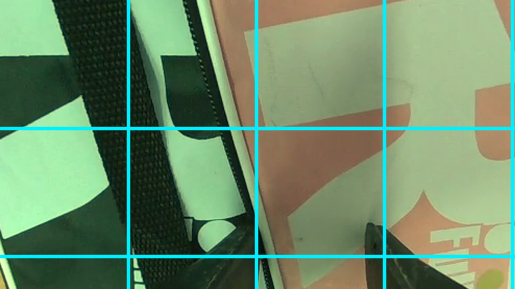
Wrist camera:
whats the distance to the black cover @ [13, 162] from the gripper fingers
3.6in.

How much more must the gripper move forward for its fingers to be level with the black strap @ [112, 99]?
0.7in.

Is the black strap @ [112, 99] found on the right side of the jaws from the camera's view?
No.

